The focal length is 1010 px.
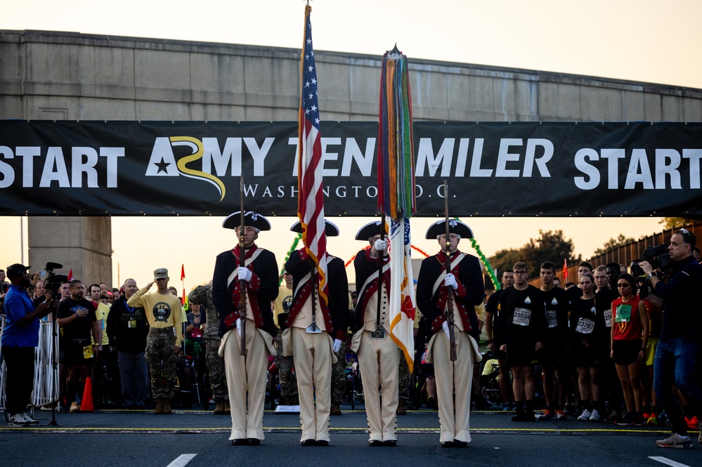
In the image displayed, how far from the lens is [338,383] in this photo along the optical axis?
13.9m

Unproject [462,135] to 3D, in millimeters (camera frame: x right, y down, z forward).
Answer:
(1587, -1396, 14461)

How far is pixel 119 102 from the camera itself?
2303 cm

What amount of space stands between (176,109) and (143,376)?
9.51 m

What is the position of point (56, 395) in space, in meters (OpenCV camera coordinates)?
(-4.03, 2.21, 13.85)

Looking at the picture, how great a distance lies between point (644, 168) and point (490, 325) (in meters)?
3.12

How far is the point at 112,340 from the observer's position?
16047 mm

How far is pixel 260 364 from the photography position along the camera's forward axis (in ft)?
32.7

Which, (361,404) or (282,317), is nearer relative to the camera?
(282,317)

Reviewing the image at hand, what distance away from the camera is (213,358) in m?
14.0

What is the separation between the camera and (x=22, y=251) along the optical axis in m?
41.6

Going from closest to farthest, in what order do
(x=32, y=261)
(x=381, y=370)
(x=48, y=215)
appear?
(x=381, y=370) < (x=48, y=215) < (x=32, y=261)

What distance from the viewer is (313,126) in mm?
11016

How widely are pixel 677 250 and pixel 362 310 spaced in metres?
3.11

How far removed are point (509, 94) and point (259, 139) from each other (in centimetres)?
1281

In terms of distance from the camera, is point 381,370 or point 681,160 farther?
point 681,160

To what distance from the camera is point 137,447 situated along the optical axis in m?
9.41

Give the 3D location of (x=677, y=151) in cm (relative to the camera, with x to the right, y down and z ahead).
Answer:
(466, -117, 1445)

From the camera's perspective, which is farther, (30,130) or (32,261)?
(32,261)

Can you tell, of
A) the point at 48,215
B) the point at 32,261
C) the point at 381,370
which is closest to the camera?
the point at 381,370

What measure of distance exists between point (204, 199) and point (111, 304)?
4326 mm

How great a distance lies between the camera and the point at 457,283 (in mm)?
10000

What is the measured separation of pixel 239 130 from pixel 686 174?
6.39m
